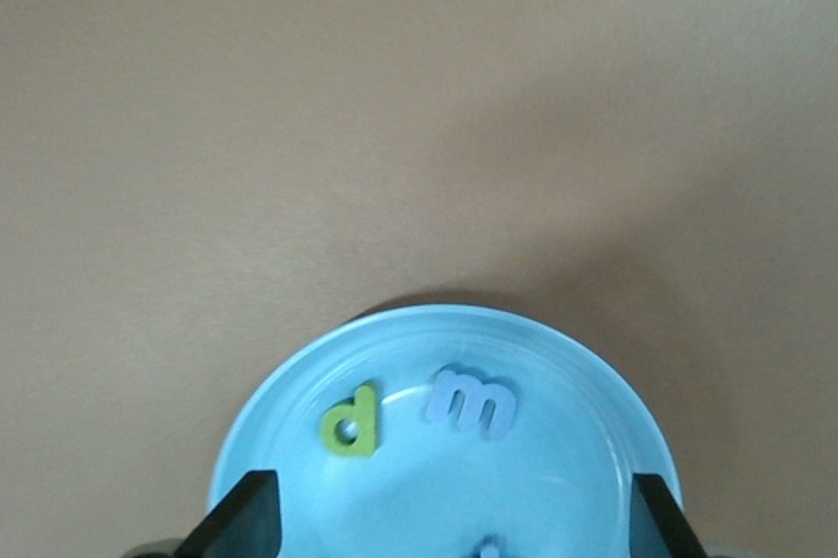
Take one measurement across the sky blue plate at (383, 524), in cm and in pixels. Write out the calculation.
True span ≈ 19.2 cm
Edges: (214, 474), (675, 474)
Span in the image = 675 - 214 = 461 px
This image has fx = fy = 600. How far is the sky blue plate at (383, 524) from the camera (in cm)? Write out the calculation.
Depth = focal length · true span / span in the image = 600 · 19.2 / 461 = 25.0 cm
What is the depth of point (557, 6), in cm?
24.6
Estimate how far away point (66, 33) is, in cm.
24.5
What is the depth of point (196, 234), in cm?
25.8
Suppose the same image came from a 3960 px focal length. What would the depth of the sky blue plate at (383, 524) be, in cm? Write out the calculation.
Depth = focal length · true span / span in the image = 3960 · 19.2 / 461 = 164.9 cm
